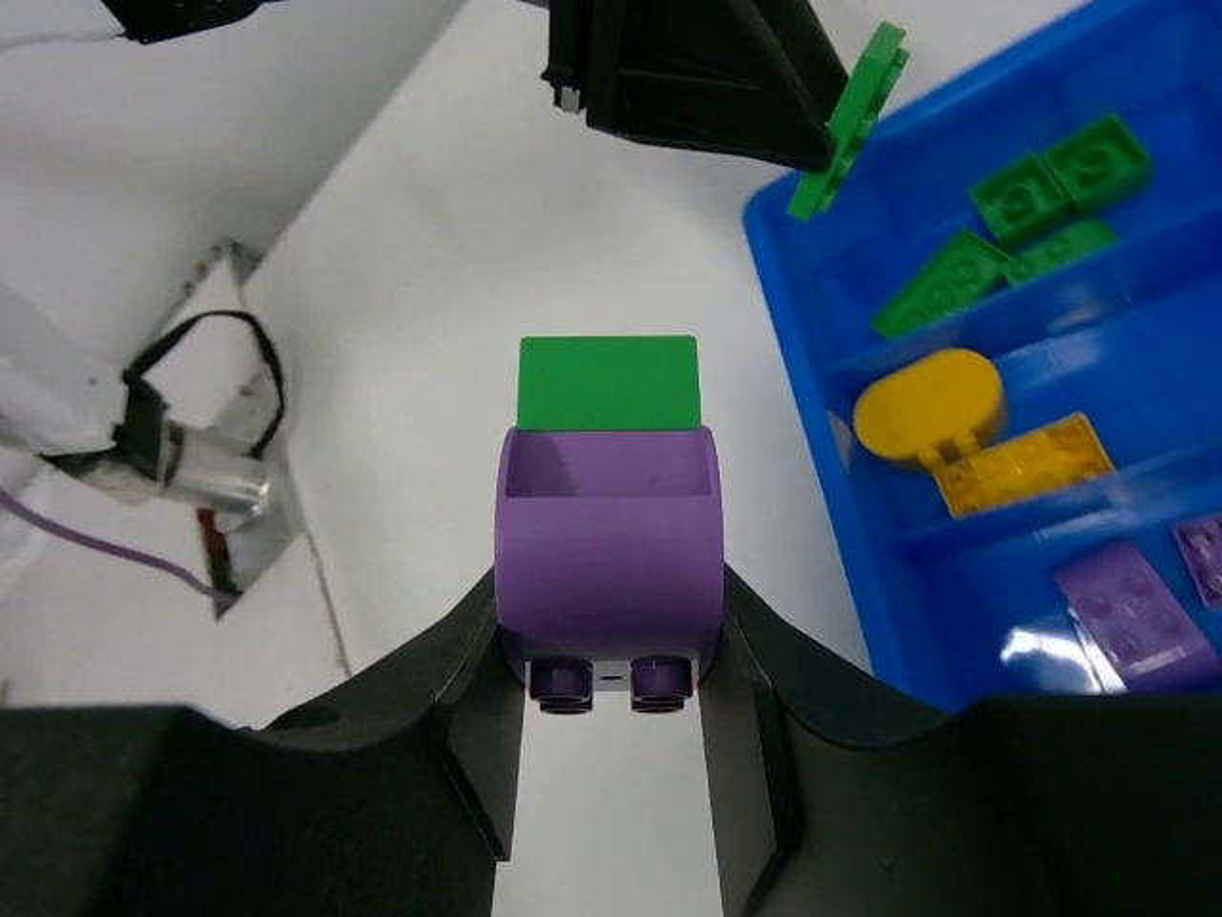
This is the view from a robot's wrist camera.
[request] Horizontal direction for moving the green brick at x=579, y=383 to the green lego at x=1100, y=163? (left/right)
[reply] right
[request] What displacement of the green brick at x=579, y=383, in camera-frame left/right, up/down and forward/back, would make it coincide with the purple brick at x=1121, y=602? Measure in cm. No need to be exact. Count right and down and forward as positive.
[reply] (20, 7, 15)
[request] For the green brick at x=579, y=383 to reach the green lego at x=1100, y=163, which depth direction relative to the camera is needed: farther or closer?
[reply] farther
